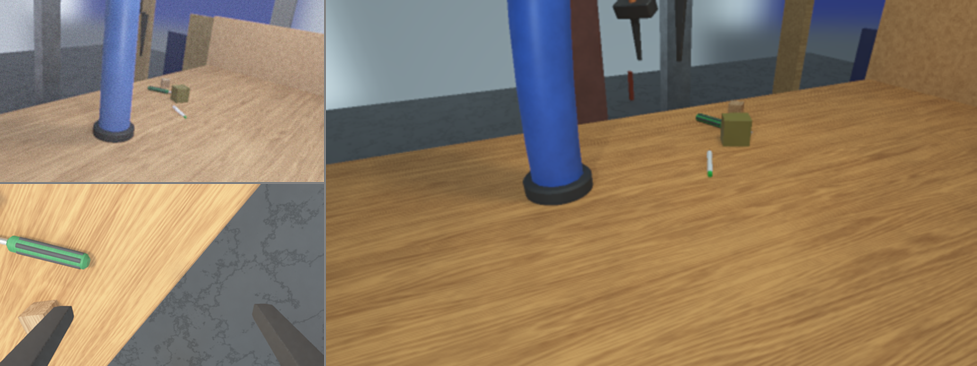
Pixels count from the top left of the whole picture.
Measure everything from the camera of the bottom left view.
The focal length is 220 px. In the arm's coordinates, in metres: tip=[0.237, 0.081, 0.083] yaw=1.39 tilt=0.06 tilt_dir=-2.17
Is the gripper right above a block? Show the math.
Block: pixel (36, 314)
Where the gripper would land: (169, 239)
Gap right in the image ≈ -0.124 m
Gap up in the image ≈ -0.065 m
Image right, in the arm's axes = (cos(yaw), sin(yaw)) = (cos(1.39), sin(1.39)) = (0.180, 0.984)
Image up, in the arm's axes = (-sin(yaw), cos(yaw)) = (-0.984, 0.180)
Move = gap right · image right + gap up · image up = -0.124 · (0.180, 0.984) + (-0.065) · (-0.984, 0.180) = (0.042, -0.134) m
New position = tip + move = (0.237, 0.081) + (0.042, -0.134) = (0.279, -0.053) m
Distance to move = √(0.042² + (-0.134)²) = 0.140 m
Lined up (within 0.02 m)? 0.140 ≥ 0.02, so no
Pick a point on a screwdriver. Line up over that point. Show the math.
Screwdriver: pixel (46, 251)
Where the gripper would land: (169, 239)
Gap right in the image ≈ -0.104 m
Gap up in the image ≈ -0.007 m
Image right, in the arm's axes = (cos(yaw), sin(yaw)) = (cos(1.39), sin(1.39)) = (0.180, 0.984)
Image up, in the arm's axes = (-sin(yaw), cos(yaw)) = (-0.984, 0.180)
Move = gap right · image right + gap up · image up = -0.104 · (0.180, 0.984) + (-0.007) · (-0.984, 0.180) = (-0.012, -0.104) m
New position = tip + move = (0.237, 0.081) + (-0.012, -0.104) = (0.225, -0.023) m
Distance to move = √((-0.012)² + (-0.104)²) = 0.105 m
Lined up before moving (within 0.02 m)? 0.105 ≥ 0.02, so no
